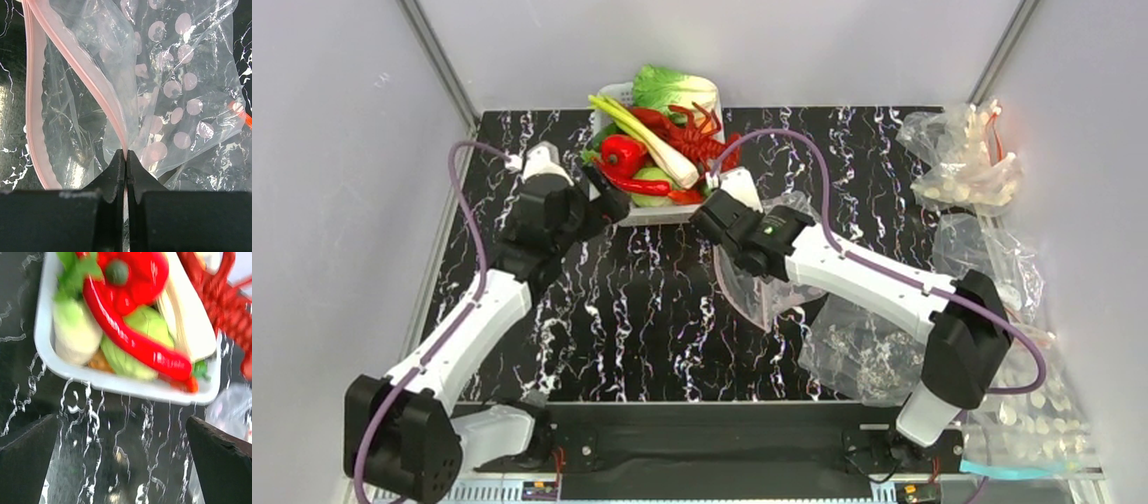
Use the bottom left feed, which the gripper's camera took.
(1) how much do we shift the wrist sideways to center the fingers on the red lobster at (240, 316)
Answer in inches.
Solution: My estimate is 6.0 in to the right.
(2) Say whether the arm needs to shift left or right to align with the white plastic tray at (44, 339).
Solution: Pretty sure it's left.
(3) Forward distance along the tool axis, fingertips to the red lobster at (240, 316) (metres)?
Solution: Approximately 0.189 m.
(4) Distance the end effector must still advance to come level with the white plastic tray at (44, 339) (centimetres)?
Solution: Approx. 9.2 cm.
